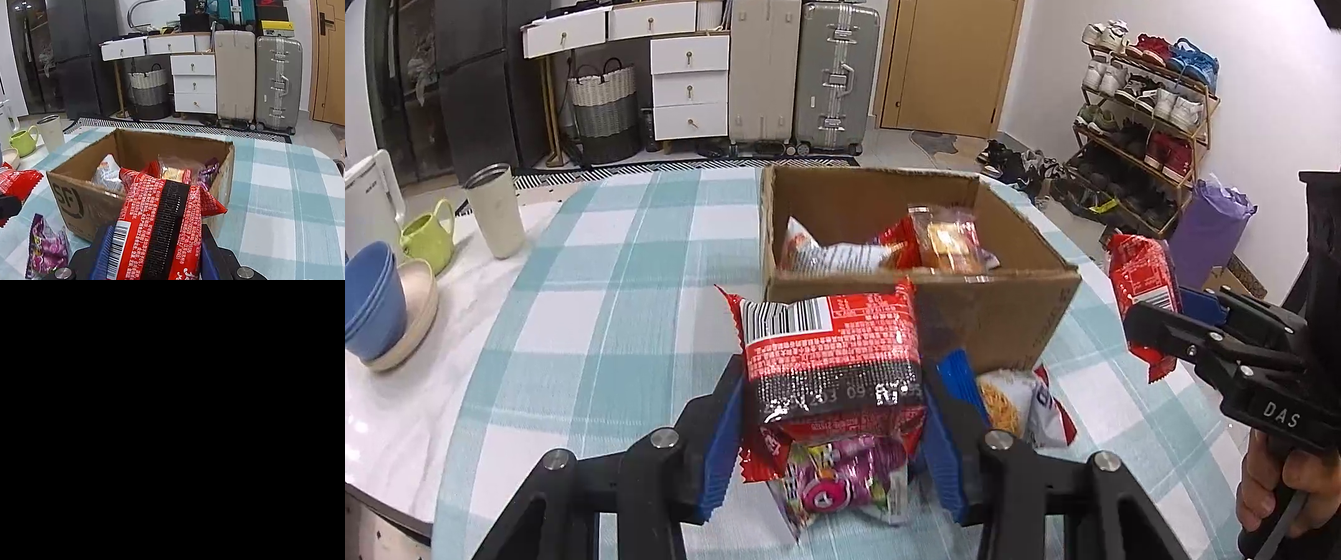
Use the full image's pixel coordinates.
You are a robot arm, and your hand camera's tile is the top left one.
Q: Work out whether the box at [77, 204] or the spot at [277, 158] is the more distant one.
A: the spot at [277, 158]
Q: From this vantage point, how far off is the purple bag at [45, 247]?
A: 220 mm
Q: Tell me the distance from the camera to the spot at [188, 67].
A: 1914 mm
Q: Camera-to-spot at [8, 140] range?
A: 877 mm
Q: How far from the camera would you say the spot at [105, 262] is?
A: 86 mm
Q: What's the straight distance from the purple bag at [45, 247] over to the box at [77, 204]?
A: 71 mm
